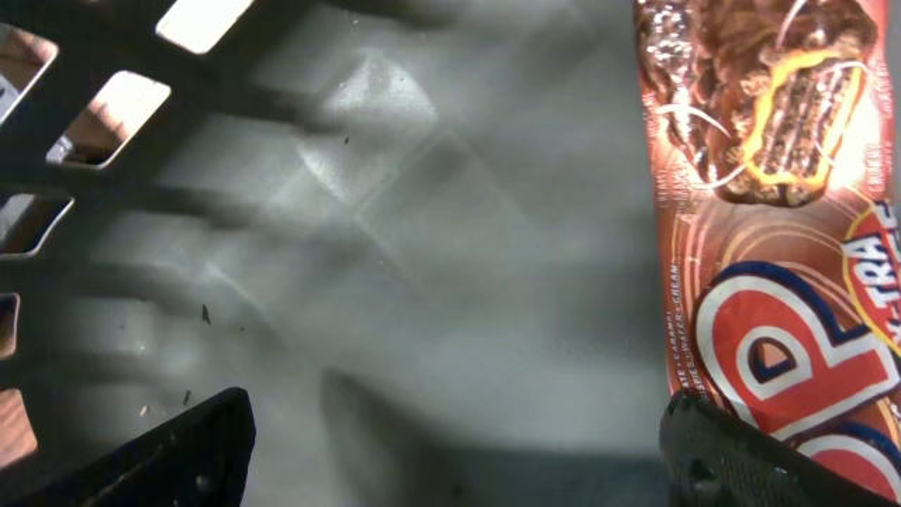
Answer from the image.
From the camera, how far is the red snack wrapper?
~83 millimeters.
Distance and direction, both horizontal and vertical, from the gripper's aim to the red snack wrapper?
Right: 59 millimeters / up: 63 millimeters.
